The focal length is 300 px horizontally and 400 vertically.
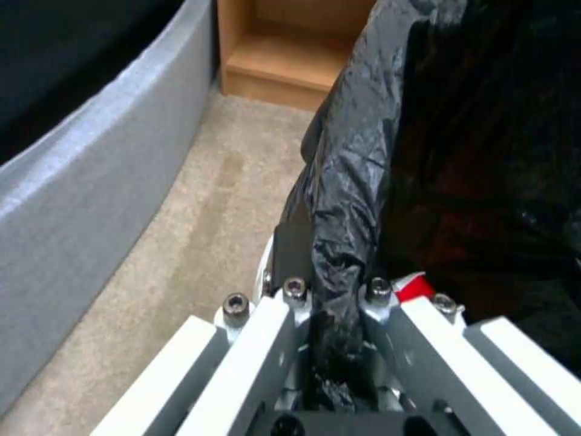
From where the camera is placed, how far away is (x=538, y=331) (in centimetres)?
21.2

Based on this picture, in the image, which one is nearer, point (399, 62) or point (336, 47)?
point (399, 62)

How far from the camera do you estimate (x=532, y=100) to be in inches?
6.80

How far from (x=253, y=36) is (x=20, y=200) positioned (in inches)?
27.52

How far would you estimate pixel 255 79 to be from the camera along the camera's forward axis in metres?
0.77

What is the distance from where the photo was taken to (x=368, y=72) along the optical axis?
0.434 feet

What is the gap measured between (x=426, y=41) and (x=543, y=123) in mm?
93

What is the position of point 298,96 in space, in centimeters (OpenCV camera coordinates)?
(2.2, -23.3, 77.2)

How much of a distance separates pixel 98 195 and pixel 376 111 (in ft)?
1.33

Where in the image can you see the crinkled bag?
(339, 242)

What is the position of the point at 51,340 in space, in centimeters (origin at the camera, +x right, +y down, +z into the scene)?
(-31.0, 12.1, 38.3)

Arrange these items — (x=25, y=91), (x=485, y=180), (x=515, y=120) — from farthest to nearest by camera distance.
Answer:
(x=25, y=91)
(x=485, y=180)
(x=515, y=120)

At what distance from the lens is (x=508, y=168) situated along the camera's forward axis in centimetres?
19.9

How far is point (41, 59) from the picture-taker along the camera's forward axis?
13.15 inches

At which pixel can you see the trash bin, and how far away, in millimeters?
[484, 152], 200 millimeters

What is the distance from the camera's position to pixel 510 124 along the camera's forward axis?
186 mm

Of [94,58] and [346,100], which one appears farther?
[94,58]

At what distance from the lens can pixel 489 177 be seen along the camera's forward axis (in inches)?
8.13

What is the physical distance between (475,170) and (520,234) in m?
0.05
